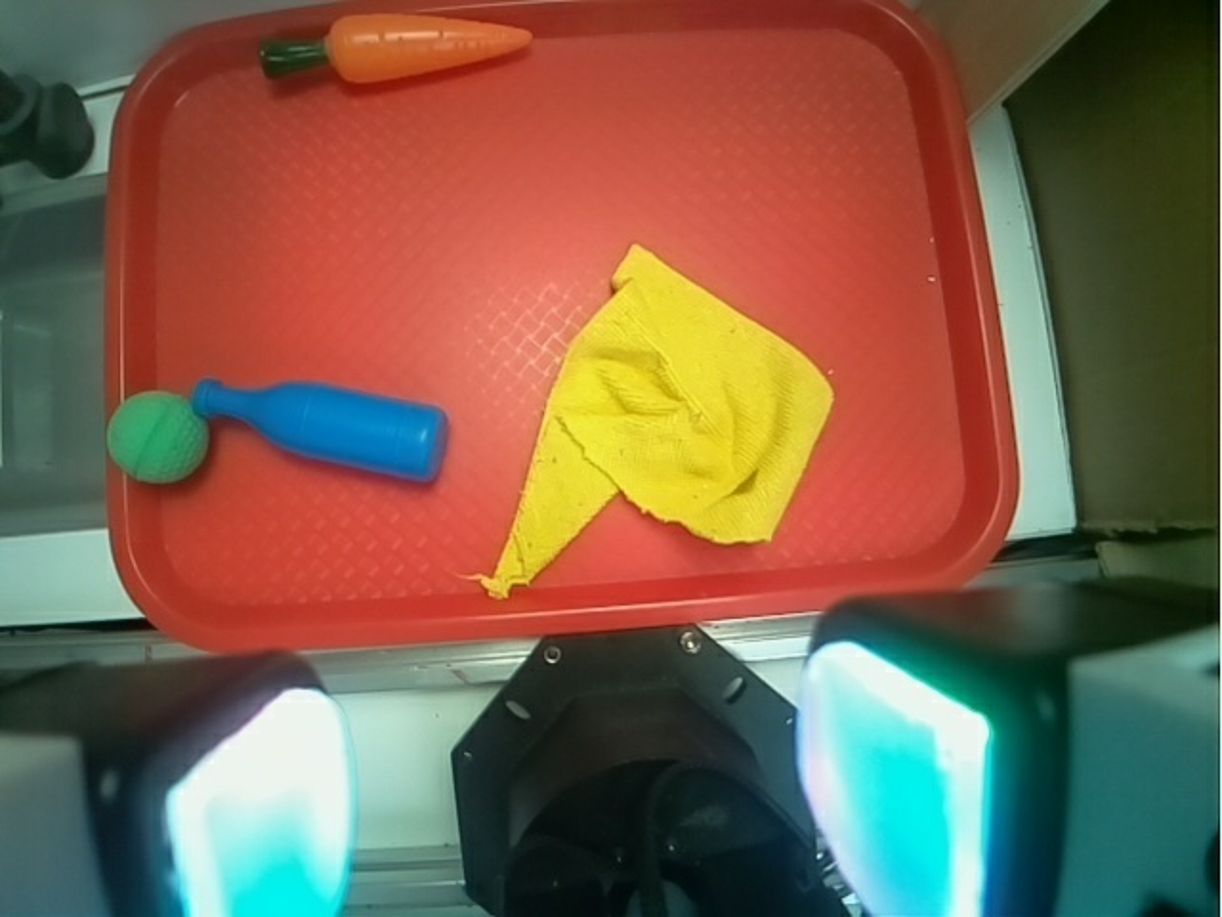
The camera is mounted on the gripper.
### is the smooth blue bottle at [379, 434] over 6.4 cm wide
no

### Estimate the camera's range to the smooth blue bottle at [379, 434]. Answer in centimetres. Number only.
25.3

